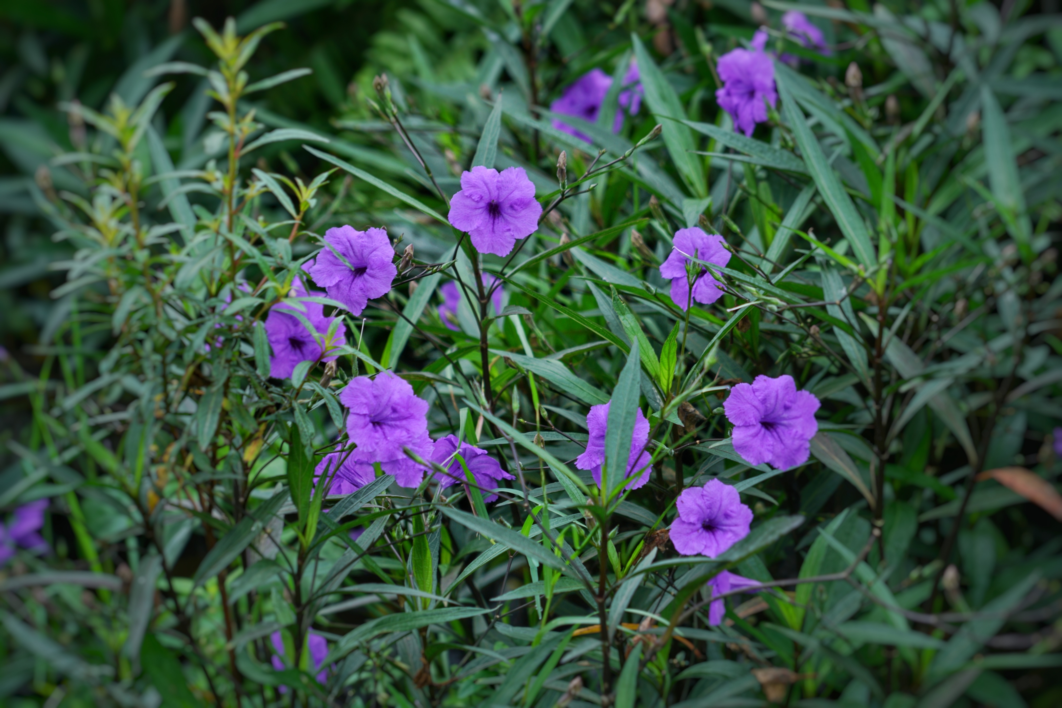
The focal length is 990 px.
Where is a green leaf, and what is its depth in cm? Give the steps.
Pixel: (826, 179)
Endpoints: (777, 82), (871, 266)
Span in the image = √((871 − 777)² + (266 − 82)²) = 207 px
Actual span ≈ 11.5 cm
Depth = focal length × actual span / span in the image = 990 × 11.5 / 207 = 55.0 cm
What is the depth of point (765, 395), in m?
0.450
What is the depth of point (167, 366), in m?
0.553
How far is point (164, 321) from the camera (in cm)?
53.7
